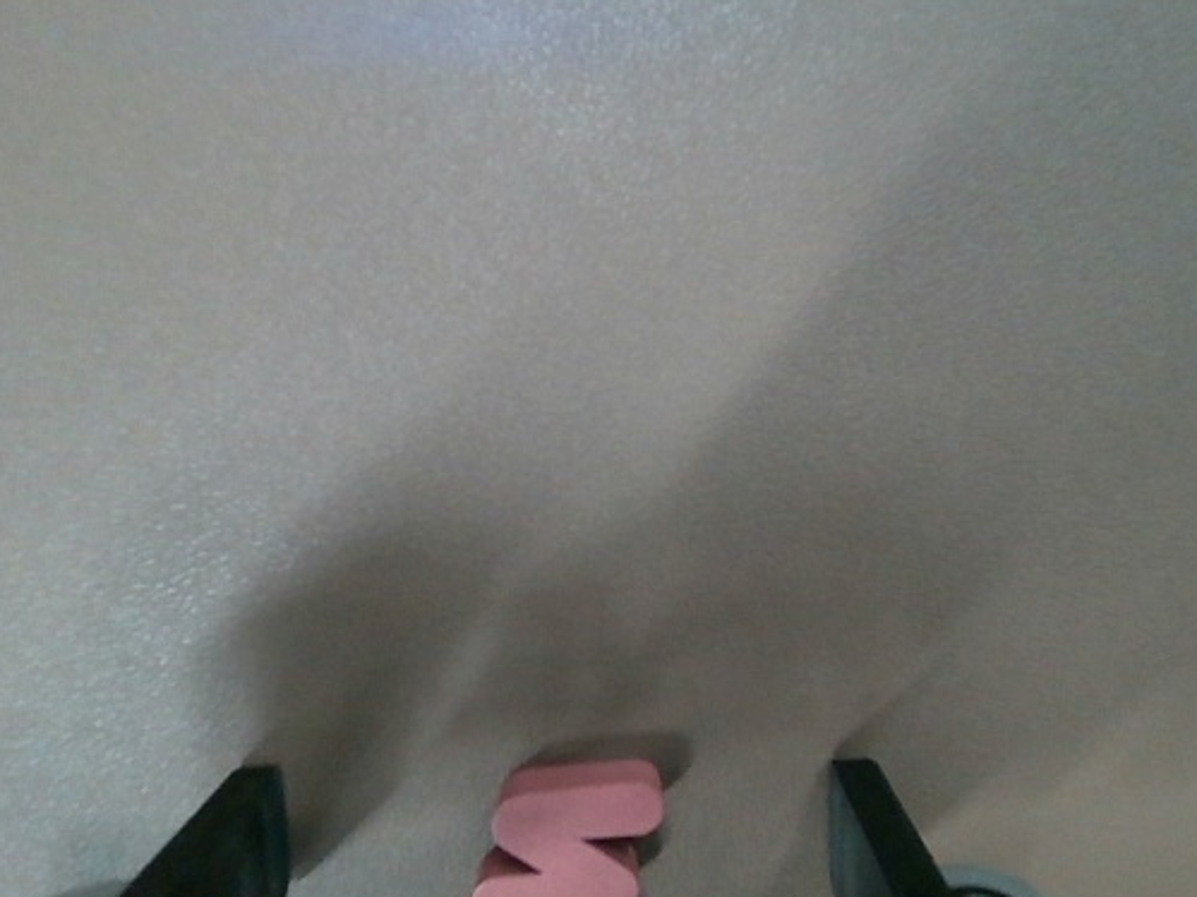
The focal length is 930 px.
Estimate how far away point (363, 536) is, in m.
0.138
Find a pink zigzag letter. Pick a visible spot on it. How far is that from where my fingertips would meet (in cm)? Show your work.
Where the fingertips would meet: pixel (557, 776), depth ≈ 16.4 cm
Pink zigzag letter: pixel (548, 879), depth ≈ 14.1 cm
Ahead = object depth − fingertip depth = 14.1 − 16.4 = -2.3 cm
Right of the fingertips ≈ 0.0 cm
Down from the fingertips ≈ 0.7 cm
Total distance = √(ahead² + right² + down²) = √((-2.3)² + 0.0² + 0.7²) = 2.4 cm
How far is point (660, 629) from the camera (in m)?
0.141
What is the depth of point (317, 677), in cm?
14.1
